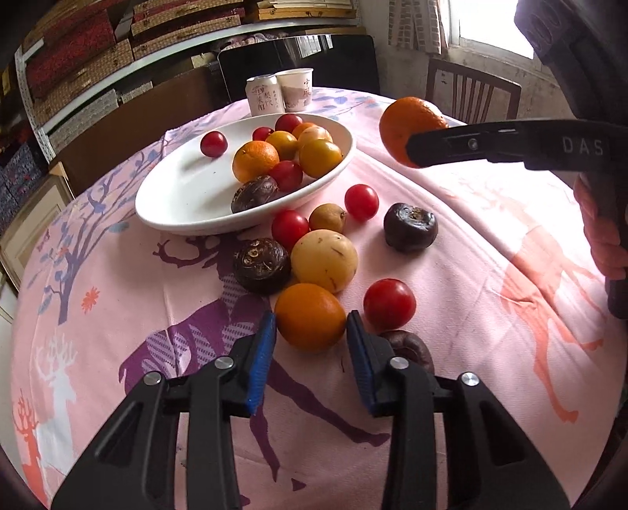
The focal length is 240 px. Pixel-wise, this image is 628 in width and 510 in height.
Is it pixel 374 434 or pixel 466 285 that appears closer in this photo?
pixel 374 434

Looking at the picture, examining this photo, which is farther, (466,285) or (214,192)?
(214,192)

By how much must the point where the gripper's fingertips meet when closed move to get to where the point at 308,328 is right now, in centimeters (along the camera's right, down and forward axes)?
(-0.1, -0.1, -1.6)

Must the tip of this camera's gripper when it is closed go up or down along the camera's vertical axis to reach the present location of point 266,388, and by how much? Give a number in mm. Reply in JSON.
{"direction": "down", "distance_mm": 40}

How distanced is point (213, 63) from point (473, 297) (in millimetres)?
1279

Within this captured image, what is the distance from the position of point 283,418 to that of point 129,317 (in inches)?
6.04

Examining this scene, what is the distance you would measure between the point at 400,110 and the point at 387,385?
0.137 metres

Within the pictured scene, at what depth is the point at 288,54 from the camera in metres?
1.821

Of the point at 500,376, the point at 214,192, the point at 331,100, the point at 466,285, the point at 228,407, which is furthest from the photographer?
the point at 331,100

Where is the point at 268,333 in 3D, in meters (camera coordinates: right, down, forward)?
(-0.019, 0.033, 0.102)

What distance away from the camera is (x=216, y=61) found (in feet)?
2.805

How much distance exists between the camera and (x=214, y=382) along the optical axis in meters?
0.067

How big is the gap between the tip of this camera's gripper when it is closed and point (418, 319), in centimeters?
6.8

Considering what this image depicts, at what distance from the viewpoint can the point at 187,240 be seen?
0.675 ft

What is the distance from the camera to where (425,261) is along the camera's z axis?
0.537 ft

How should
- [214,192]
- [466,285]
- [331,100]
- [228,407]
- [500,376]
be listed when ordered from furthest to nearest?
1. [331,100]
2. [214,192]
3. [466,285]
4. [500,376]
5. [228,407]

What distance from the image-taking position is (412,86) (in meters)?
1.149

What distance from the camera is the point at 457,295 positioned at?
0.462 feet

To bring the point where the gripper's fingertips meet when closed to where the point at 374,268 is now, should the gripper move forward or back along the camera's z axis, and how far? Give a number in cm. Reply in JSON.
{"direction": "forward", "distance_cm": 3.6}

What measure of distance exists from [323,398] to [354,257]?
0.283ft

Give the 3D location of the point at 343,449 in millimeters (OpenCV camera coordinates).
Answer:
(17, 99, 96)

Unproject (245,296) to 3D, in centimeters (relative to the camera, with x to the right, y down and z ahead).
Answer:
(-4.6, 2.7, 16.4)

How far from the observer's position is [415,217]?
0.169 m

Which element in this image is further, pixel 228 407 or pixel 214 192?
pixel 214 192

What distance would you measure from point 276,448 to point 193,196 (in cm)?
25.3

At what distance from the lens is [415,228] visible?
0.160 m

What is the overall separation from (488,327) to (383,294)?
7.9 cm
